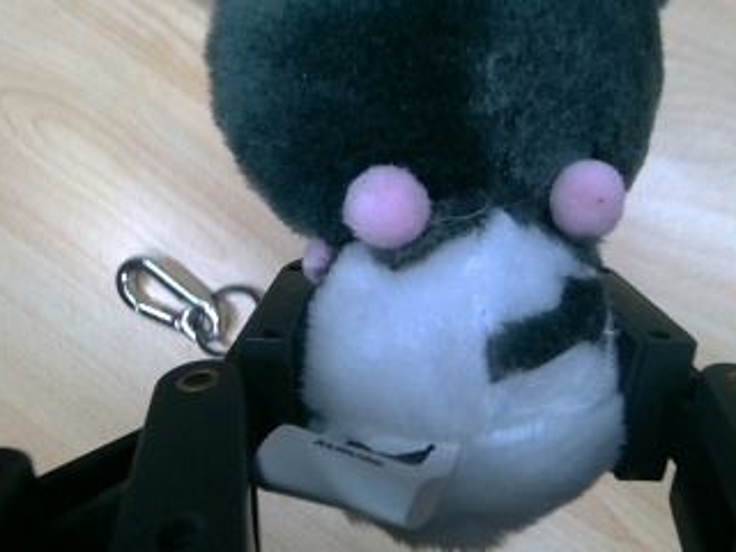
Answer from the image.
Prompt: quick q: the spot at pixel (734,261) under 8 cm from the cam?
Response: No.

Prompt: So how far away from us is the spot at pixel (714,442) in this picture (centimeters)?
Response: 6.0 cm.

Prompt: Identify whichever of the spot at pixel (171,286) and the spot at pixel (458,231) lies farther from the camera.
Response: The spot at pixel (171,286).

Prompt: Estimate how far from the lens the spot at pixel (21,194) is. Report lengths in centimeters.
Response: 22.2 cm.

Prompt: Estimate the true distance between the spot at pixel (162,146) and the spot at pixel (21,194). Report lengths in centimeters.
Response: 6.6 cm.

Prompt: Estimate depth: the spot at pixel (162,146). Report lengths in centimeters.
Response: 21.3 cm.

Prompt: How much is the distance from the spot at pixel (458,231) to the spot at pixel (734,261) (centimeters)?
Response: 17.7 cm.

